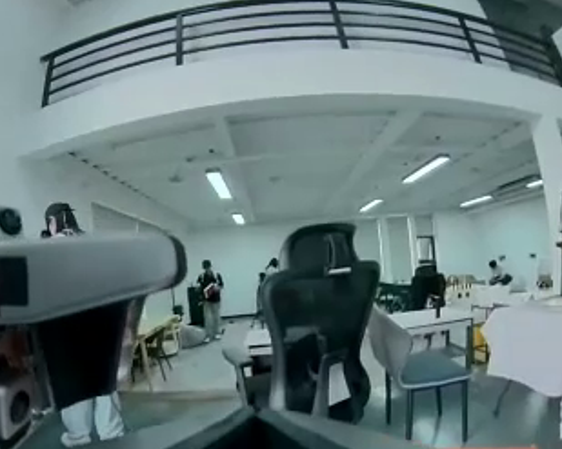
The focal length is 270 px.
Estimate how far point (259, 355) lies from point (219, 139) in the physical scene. 2.19 m
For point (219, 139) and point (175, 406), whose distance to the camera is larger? Point (219, 139)
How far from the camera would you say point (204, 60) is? 2.13 m
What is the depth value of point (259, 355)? 1.90 m
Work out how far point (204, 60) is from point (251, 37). 0.57 m
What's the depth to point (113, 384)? 0.10 m
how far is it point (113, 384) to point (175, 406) 2.70 m
